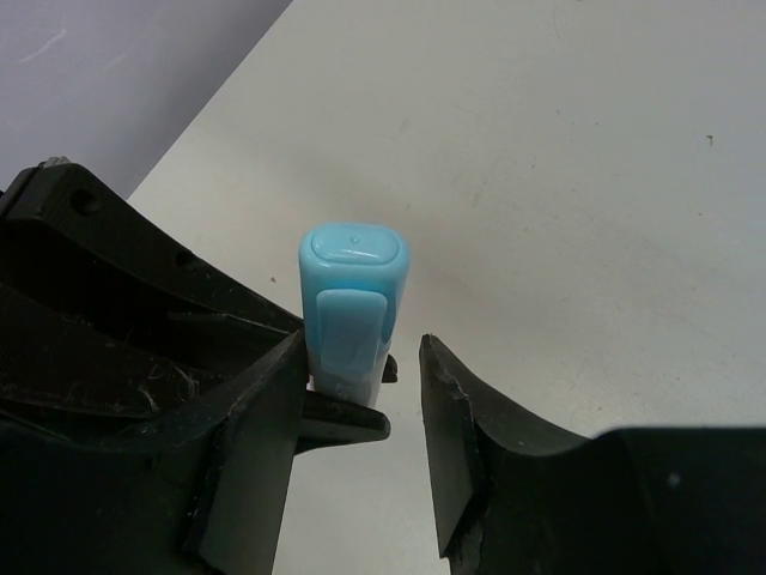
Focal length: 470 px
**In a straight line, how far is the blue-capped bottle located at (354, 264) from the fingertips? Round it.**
~2 inches

